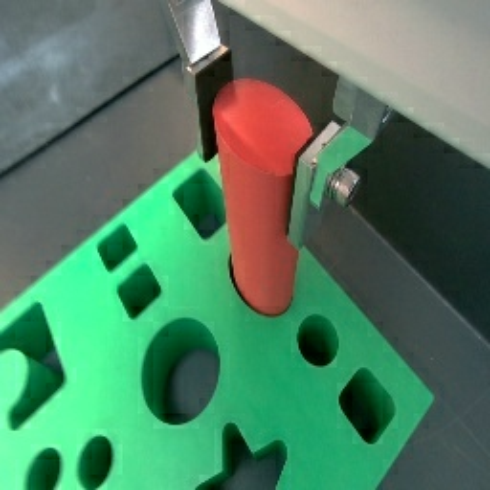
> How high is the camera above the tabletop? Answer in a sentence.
The camera is 9.7 inches above the tabletop.
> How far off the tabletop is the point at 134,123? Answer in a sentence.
Relative to the tabletop, the height of the point at 134,123 is 0.0 inches.
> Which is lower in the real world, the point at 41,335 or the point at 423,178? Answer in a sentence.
The one that's lower is the point at 41,335.
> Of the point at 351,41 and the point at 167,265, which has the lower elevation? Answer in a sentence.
Of the point at 351,41 and the point at 167,265, the point at 167,265 is lower.
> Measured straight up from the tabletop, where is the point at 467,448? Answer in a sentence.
Relative to the tabletop, the height of the point at 467,448 is 0.0 inches.
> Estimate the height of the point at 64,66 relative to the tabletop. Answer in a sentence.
Measured up from the tabletop, the point at 64,66 is at 1.5 inches.
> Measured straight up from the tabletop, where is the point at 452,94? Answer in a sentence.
Relative to the tabletop, the height of the point at 452,94 is 8.0 inches.
